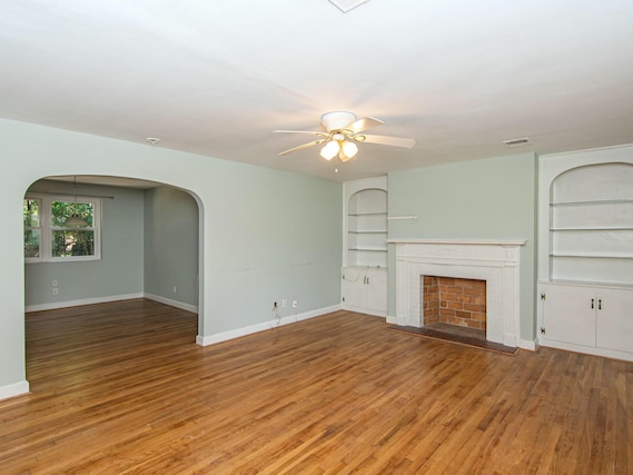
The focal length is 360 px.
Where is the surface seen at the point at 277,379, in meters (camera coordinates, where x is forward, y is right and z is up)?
(3.63, -0.40, -1.45)

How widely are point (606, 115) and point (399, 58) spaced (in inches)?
88.9

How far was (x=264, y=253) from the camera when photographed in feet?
17.9

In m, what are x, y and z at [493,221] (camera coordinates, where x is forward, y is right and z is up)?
(4.87, 2.38, 0.21)

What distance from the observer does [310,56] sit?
205cm

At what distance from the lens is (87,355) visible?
4258 millimetres

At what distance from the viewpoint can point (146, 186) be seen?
24.0ft

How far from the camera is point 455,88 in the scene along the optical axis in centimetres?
250

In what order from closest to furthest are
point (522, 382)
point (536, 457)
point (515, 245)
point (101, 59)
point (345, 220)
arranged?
point (101, 59)
point (536, 457)
point (522, 382)
point (515, 245)
point (345, 220)

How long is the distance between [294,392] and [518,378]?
230 cm

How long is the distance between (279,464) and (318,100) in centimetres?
254

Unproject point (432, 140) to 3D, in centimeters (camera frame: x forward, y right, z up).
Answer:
(388, 125, 105)

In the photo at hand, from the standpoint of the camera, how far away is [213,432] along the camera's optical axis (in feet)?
8.73

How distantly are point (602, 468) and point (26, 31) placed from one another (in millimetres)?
4198

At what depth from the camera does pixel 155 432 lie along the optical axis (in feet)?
8.67

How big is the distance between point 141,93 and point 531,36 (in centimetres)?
248

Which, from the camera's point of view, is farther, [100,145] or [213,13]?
[100,145]

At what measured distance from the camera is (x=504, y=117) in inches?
124

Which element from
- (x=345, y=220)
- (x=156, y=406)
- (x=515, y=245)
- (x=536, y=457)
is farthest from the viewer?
(x=345, y=220)

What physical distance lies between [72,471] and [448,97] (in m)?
3.57

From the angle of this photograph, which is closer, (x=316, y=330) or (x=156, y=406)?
(x=156, y=406)

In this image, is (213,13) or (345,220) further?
(345,220)

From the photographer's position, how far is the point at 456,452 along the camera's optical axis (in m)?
2.47
